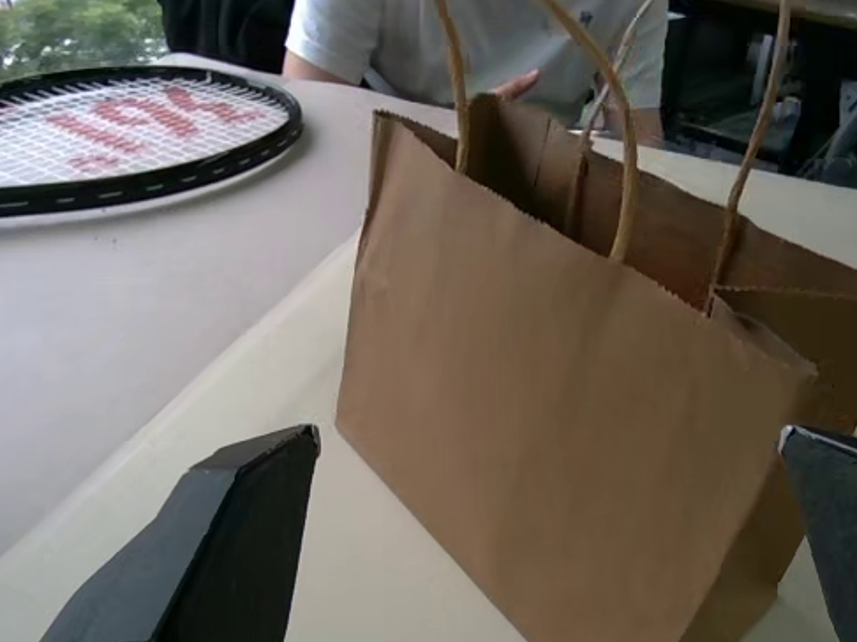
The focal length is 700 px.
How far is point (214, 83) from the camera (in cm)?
68.1
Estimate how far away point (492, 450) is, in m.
0.25
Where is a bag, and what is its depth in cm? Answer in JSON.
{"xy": [572, 408], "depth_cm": 22.1}
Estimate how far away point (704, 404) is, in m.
0.19
